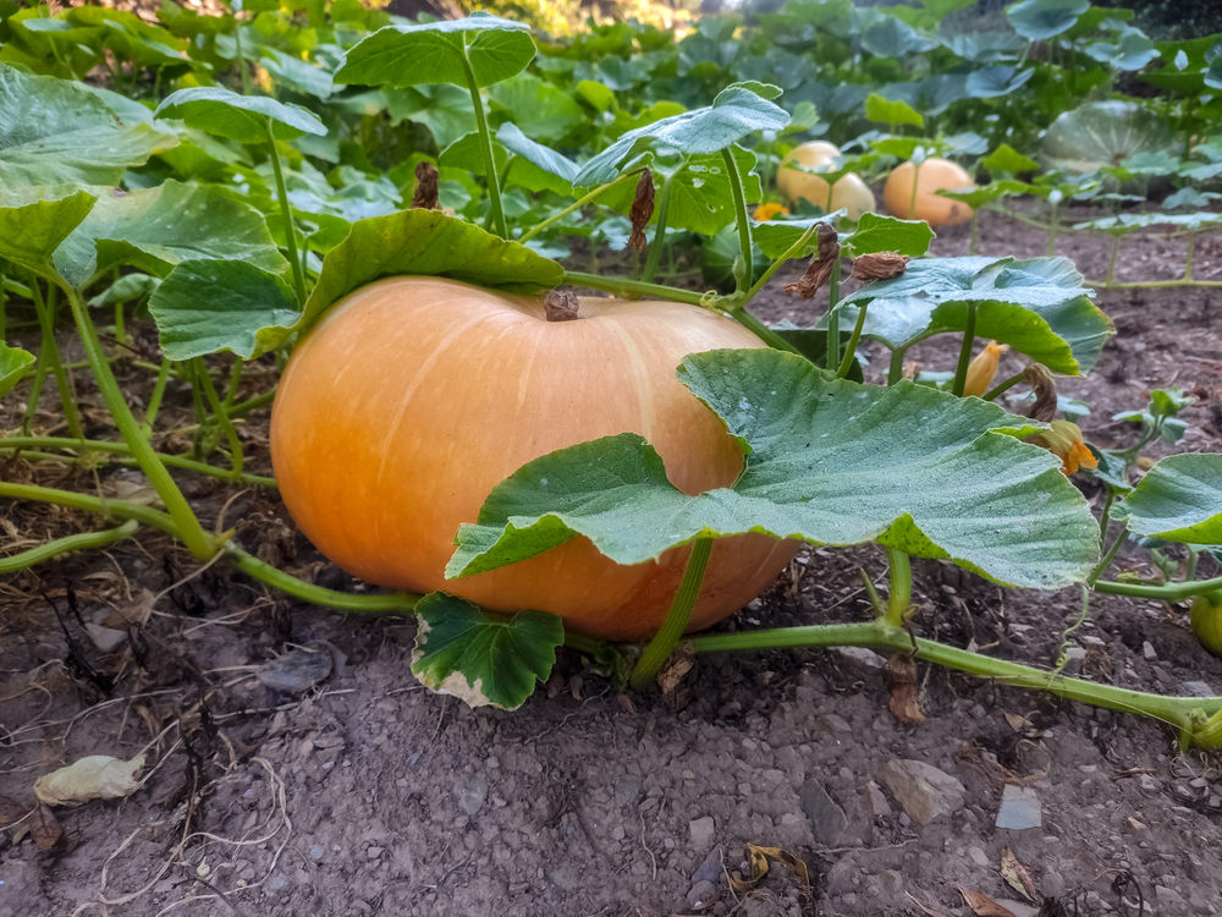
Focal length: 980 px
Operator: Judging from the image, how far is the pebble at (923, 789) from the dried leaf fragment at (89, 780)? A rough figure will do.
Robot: 48 centimeters.
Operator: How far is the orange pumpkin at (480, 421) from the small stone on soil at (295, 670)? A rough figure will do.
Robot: 22 centimeters.
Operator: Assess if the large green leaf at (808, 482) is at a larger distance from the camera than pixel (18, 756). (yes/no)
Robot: No.
